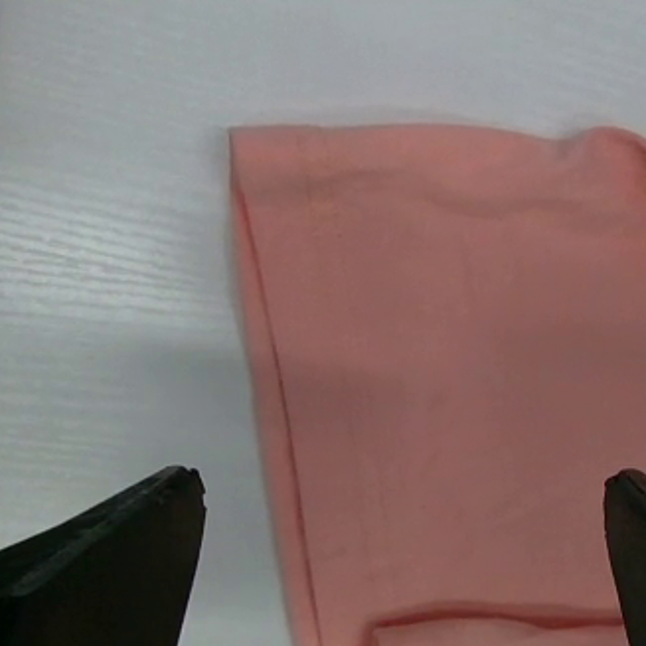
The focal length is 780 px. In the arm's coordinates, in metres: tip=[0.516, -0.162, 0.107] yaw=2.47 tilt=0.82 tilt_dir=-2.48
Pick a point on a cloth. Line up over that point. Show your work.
Cloth: pixel (496, 323)
Spot straight below the gripper: (345, 421)
Offset right in the image: about 0.047 m
Offset up in the image: about 0.030 m
Image right, in the arm's axes = (cos(yaw), sin(yaw)) = (cos(2.47), sin(2.47)) = (-0.783, 0.622)
Image up, in the arm's axes = (-sin(yaw), cos(yaw)) = (-0.622, -0.783)
Move = offset right * image right + offset up * image up = 0.047 * (-0.783, 0.622) + 0.030 * (-0.622, -0.783) = (-0.055, 0.006) m
Goal = tip + move = (0.516, -0.162) + (-0.055, 0.006) = (0.461, -0.156) m
Length of the move = sqrt((-0.055)^2 + 0.006^2) = 0.055 m
Lined up already (within 0.02 m)? 0.055 >= 0.02, so no
